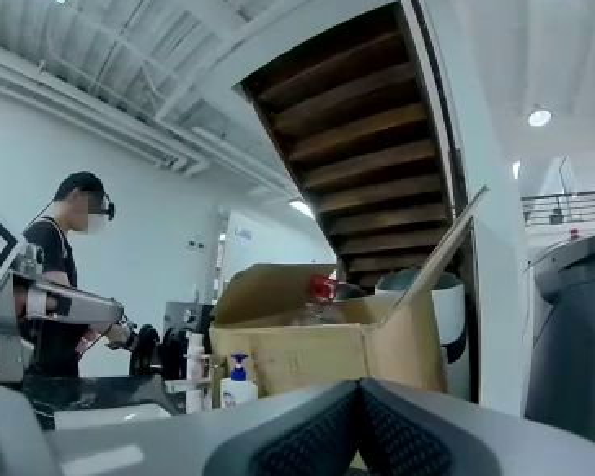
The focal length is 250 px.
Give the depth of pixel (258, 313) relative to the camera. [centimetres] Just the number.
83
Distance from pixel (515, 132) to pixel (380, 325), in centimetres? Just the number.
565
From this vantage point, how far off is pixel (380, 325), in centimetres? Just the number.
35
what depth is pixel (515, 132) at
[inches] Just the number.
138
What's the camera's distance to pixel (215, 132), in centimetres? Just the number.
242
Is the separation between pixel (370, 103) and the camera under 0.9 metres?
no
